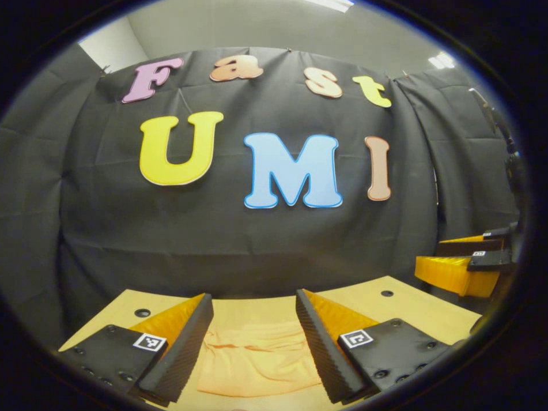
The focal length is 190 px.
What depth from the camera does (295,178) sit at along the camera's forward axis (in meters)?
0.70

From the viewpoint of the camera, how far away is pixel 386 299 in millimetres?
511

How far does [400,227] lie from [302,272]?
55.8 cm

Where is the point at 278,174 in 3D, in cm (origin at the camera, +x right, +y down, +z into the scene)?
(1.9, -13.4, 68.9)

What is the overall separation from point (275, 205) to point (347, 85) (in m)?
0.88

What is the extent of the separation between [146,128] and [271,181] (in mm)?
612

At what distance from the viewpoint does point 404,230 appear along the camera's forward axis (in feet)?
2.48

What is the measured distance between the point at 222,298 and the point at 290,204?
500mm

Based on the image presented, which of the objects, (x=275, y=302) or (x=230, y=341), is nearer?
(x=230, y=341)

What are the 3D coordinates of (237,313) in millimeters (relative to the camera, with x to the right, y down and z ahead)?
(-109, 396, 494)

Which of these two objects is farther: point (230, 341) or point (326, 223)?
point (326, 223)

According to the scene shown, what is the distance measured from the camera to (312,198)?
70.1 centimetres

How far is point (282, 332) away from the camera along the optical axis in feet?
1.26

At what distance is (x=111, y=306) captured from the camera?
0.35 metres

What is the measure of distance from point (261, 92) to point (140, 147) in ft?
2.04

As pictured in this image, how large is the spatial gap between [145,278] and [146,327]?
28.51 inches

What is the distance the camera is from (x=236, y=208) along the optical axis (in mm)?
662

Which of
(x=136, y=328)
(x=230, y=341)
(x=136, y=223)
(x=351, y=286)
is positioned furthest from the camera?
(x=351, y=286)

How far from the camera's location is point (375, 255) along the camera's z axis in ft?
2.41

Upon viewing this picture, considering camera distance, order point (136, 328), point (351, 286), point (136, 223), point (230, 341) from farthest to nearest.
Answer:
point (351, 286) → point (136, 223) → point (230, 341) → point (136, 328)

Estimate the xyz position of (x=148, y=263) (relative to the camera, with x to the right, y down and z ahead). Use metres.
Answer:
(-0.492, 0.263, 0.573)

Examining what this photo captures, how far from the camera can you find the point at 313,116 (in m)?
0.74

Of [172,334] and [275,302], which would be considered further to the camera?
[275,302]
